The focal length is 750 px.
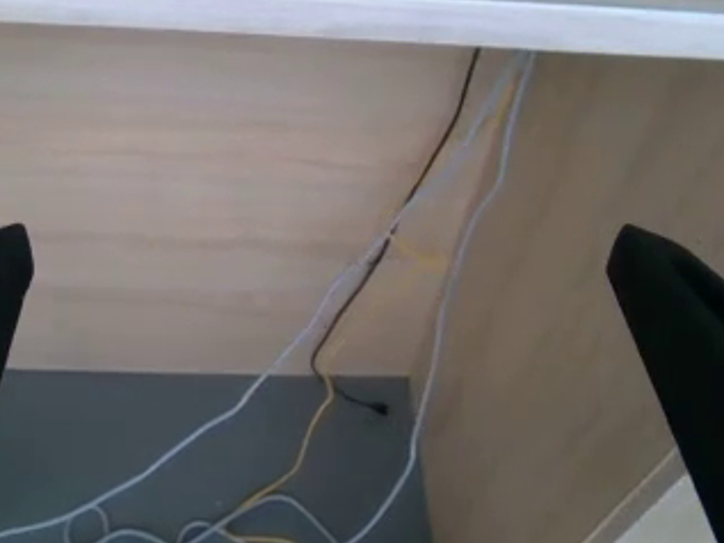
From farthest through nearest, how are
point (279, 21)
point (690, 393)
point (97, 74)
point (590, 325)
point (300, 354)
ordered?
point (300, 354) > point (97, 74) > point (590, 325) > point (279, 21) > point (690, 393)

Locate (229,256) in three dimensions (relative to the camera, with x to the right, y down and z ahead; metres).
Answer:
(-0.187, -0.020, 1.066)

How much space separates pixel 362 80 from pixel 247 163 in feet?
0.59

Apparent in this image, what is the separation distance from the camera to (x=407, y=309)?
118.1cm

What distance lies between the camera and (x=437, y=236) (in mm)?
1053

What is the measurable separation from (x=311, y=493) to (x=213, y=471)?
15.5 cm

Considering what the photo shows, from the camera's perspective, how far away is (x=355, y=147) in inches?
37.23

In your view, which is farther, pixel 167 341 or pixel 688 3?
pixel 167 341

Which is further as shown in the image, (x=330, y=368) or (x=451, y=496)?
(x=330, y=368)

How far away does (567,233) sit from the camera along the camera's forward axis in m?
0.77

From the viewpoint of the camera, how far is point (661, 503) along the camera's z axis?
60.7 centimetres

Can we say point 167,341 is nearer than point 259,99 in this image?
No

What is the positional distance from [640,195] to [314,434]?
72.3cm

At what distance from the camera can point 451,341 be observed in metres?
1.09

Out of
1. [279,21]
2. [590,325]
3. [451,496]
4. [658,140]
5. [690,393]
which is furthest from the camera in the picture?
[451,496]

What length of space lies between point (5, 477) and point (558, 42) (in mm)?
1109

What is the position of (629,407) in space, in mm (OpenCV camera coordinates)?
(217, 112, 653)

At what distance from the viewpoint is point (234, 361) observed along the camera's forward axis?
1241mm

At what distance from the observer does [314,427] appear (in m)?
1.23

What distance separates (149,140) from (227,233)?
18.2 cm

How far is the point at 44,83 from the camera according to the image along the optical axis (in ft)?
2.74

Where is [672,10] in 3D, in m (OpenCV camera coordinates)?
(0.104, -0.088, 0.270)

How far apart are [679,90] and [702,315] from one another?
546 mm
